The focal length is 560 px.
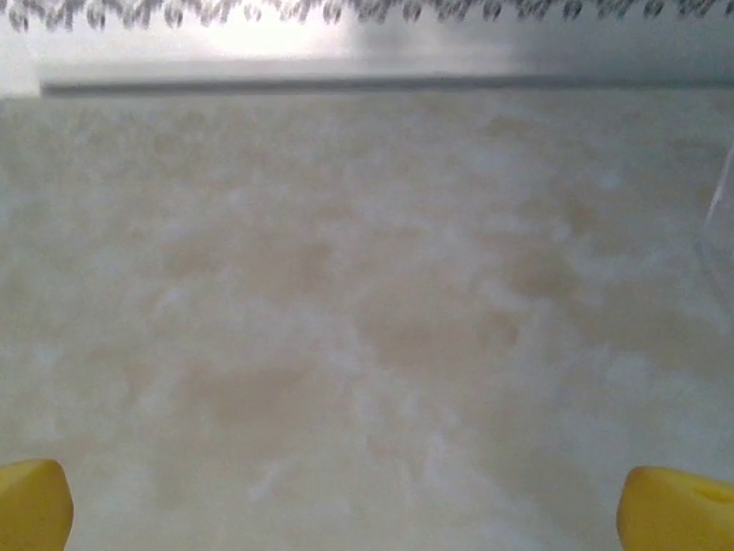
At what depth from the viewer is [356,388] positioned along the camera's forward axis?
22.4cm

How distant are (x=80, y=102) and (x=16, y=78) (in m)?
0.086

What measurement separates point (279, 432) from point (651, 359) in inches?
6.16

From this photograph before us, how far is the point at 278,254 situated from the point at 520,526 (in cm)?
16.7

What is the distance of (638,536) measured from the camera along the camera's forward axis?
9.1 cm

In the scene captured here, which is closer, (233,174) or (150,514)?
(150,514)

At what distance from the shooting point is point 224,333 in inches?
9.62

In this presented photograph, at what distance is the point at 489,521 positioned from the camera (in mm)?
186

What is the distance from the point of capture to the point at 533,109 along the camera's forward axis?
397 mm

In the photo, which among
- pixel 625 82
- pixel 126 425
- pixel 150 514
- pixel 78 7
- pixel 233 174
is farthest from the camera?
pixel 625 82

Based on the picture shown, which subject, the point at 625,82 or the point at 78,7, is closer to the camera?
the point at 78,7

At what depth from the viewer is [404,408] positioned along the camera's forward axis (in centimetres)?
21.8

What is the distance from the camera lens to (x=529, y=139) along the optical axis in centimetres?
36.7

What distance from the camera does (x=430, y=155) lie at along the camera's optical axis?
1.161ft

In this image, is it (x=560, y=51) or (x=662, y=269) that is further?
(x=560, y=51)

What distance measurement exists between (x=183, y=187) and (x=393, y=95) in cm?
17.4

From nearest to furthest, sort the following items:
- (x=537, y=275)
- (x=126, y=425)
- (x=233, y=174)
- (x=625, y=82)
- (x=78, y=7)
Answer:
(x=126, y=425)
(x=537, y=275)
(x=233, y=174)
(x=78, y=7)
(x=625, y=82)

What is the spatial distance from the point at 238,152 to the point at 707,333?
0.902ft

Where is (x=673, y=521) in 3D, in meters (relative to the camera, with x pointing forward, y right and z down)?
(0.082, 0.045, 0.036)

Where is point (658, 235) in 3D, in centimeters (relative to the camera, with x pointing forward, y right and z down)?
(29.7, 15.2, -2.1)

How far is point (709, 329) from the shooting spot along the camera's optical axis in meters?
0.250

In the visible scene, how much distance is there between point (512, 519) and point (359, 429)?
0.202ft

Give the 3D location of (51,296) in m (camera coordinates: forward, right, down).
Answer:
(0.260, -0.152, 0.010)
